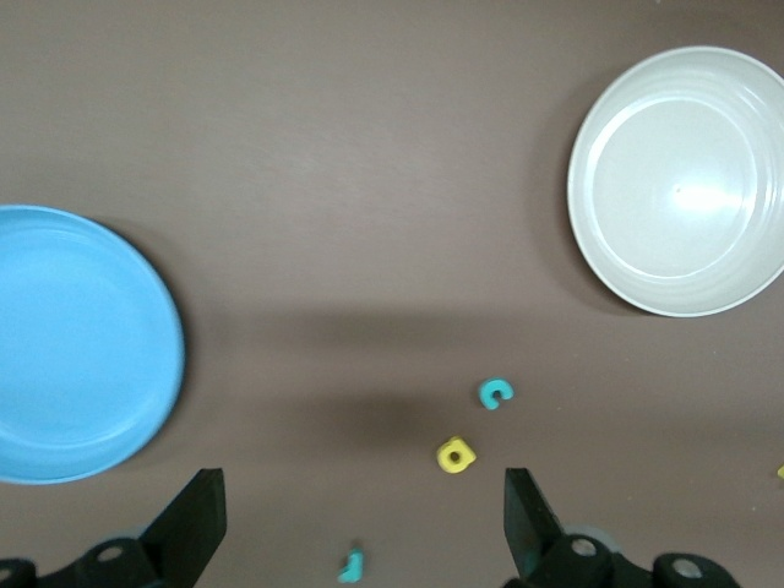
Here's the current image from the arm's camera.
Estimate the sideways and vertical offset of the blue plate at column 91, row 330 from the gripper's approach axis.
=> 21.6 centimeters to the left; 2.3 centimeters up.
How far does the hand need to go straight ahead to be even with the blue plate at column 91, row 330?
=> 18.7 centimeters.
